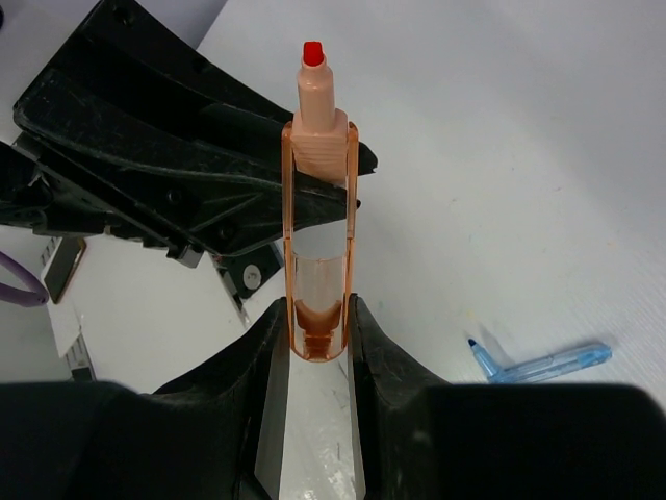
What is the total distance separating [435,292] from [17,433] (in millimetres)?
349

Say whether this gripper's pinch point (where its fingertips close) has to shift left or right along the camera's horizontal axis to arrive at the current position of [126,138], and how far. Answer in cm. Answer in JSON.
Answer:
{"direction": "left", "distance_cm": 7.1}

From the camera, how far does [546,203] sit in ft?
1.019

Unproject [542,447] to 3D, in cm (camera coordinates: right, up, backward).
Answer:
(1.5, -1.4, -3.0)

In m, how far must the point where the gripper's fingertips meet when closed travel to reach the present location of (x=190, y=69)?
0.107

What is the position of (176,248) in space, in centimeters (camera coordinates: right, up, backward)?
(-7.6, 0.2, -19.8)

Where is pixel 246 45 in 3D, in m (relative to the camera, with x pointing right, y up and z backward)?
(-0.114, 0.265, -0.522)

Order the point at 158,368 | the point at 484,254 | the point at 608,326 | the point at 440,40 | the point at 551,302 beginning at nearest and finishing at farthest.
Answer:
the point at 608,326
the point at 551,302
the point at 484,254
the point at 440,40
the point at 158,368

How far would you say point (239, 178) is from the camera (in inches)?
6.09

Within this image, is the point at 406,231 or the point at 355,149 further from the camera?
the point at 406,231

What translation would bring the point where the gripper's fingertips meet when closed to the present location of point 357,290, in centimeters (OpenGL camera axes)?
(2.7, -1.7, -25.9)

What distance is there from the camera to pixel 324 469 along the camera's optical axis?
62mm

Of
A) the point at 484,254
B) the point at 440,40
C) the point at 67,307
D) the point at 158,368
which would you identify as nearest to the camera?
the point at 484,254

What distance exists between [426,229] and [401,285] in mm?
57

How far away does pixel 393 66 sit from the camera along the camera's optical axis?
39.3 centimetres

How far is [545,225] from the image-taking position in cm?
31.0

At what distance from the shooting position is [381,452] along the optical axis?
0.099 feet

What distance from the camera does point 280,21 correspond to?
0.486 meters

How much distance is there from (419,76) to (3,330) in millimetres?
1002

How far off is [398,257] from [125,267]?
51.2cm

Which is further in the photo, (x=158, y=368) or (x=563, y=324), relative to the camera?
(x=158, y=368)

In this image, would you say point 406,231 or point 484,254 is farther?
point 406,231

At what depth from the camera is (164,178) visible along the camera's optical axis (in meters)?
0.172

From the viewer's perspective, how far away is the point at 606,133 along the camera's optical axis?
28.9 cm

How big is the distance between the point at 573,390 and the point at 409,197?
354mm

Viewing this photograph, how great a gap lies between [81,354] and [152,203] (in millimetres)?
764

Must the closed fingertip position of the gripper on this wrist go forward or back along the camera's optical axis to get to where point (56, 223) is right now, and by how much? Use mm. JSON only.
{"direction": "forward", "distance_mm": 112}
